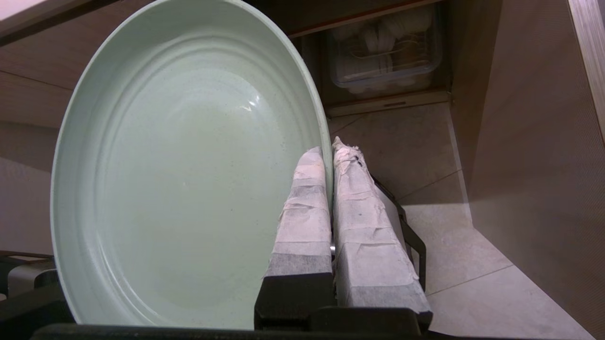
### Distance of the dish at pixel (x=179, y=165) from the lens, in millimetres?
about 191mm

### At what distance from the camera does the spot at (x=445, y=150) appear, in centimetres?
about 104.6cm

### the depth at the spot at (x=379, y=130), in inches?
about 44.9in

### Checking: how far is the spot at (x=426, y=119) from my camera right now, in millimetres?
about 1074mm

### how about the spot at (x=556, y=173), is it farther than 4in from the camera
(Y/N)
Y

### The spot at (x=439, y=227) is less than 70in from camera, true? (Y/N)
Y

